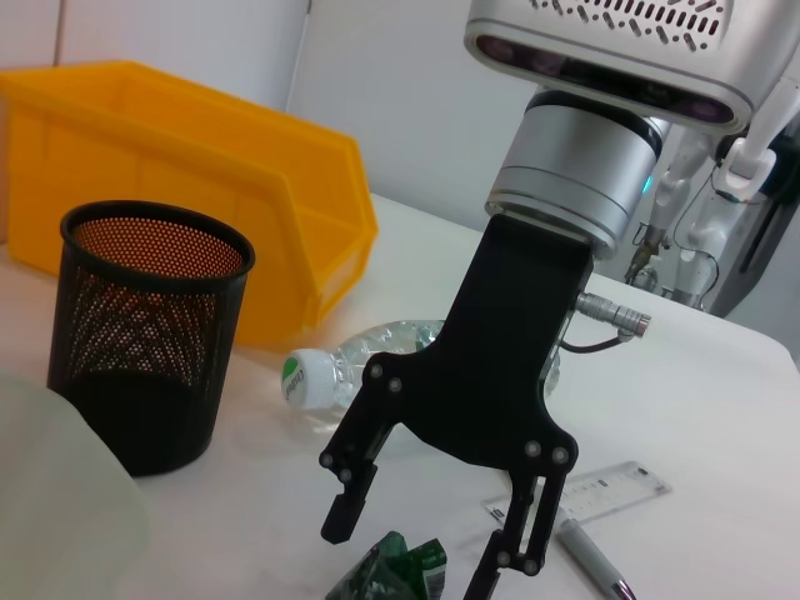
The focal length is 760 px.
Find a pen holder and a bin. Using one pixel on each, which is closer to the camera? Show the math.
Pen holder: at (144, 336), depth ~ 32.0 cm
Bin: at (189, 164), depth ~ 42.9 cm
Depths: 32.0 < 42.9
Answer: pen holder
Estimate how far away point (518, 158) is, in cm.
25.4
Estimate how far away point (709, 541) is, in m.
0.432
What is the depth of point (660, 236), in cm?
231.4
